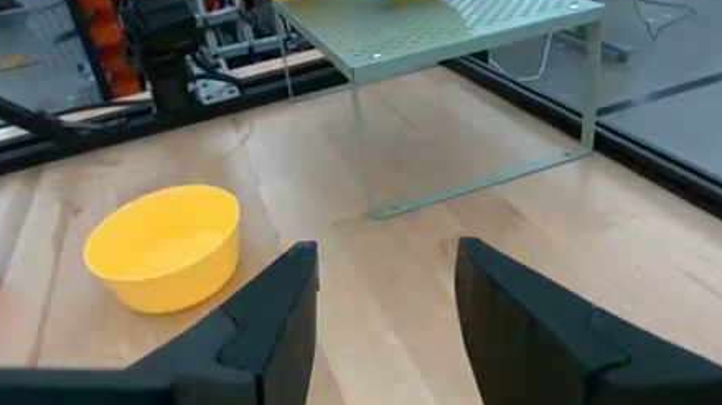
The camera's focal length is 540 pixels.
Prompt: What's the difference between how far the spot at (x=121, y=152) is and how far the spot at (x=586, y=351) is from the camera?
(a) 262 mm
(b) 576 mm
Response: b

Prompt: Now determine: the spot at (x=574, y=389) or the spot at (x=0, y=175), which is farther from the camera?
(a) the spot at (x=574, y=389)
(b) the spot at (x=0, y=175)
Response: b

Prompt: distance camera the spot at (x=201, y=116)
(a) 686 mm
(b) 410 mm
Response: a

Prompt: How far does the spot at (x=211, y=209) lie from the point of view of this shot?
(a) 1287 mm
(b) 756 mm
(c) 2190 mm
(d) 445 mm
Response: d

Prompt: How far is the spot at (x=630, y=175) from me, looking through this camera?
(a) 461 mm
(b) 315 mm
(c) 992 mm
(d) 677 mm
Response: a

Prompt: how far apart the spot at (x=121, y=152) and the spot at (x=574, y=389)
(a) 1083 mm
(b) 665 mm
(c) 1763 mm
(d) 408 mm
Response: b

